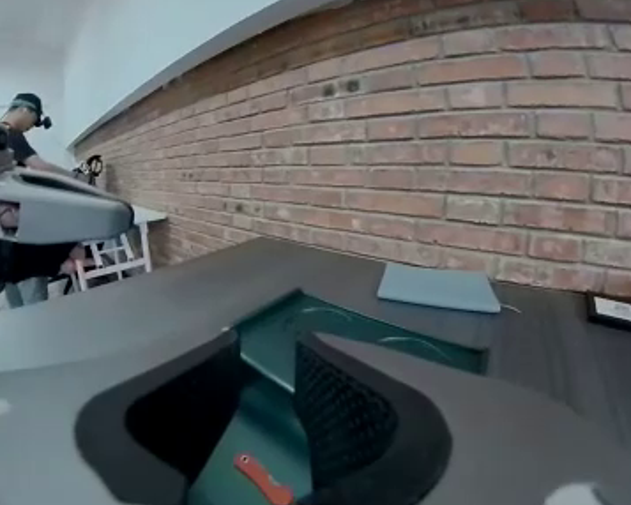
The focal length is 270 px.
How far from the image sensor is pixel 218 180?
955 mm

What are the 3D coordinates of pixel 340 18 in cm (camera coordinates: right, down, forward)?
(8.8, -58.4, 52.5)

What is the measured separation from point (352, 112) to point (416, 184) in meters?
0.234

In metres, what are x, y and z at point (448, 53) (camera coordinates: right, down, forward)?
(0.297, -0.396, 0.448)

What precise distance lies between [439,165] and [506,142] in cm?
14.4

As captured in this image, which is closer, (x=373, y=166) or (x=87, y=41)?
(x=373, y=166)

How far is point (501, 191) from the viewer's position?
0.491 m

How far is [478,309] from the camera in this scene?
445mm

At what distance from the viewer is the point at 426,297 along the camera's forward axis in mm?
486

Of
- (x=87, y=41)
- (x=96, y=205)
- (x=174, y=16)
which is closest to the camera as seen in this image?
(x=96, y=205)

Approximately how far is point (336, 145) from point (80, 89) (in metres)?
2.666

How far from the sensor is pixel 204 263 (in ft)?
2.098

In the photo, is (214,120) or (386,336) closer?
(386,336)

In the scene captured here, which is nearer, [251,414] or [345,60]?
[251,414]

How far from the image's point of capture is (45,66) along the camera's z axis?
1.839 meters

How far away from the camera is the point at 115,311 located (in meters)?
0.400

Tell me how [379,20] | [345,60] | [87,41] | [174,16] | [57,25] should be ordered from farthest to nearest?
[57,25]
[87,41]
[174,16]
[345,60]
[379,20]

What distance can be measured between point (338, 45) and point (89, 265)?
4.530 ft

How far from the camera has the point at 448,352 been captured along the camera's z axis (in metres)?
0.262

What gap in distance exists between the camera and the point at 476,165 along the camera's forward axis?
501mm

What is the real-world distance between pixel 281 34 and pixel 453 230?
2.328 ft

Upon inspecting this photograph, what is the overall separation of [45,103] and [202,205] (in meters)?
3.578

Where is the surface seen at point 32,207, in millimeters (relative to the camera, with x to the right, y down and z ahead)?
(-163, -19, 102)
